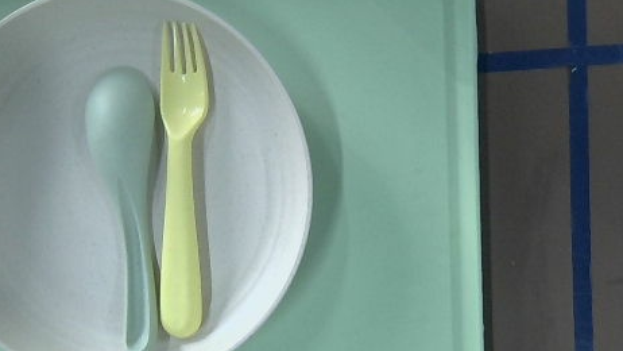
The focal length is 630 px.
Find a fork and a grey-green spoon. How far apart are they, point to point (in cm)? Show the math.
Fork: pixel (185, 77), depth ≈ 32.6 cm
Grey-green spoon: pixel (119, 108), depth ≈ 32.0 cm
Difference in the image plane ≈ 3.7 cm
Depth difference = 32.6 - 32.0 = 0.6 cm
Distance = √(difference in the image plane² + depth difference²) = √(3.7² + 0.6²) = 3.7 cm
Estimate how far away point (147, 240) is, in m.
0.335
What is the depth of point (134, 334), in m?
0.338
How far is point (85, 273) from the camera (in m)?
0.343
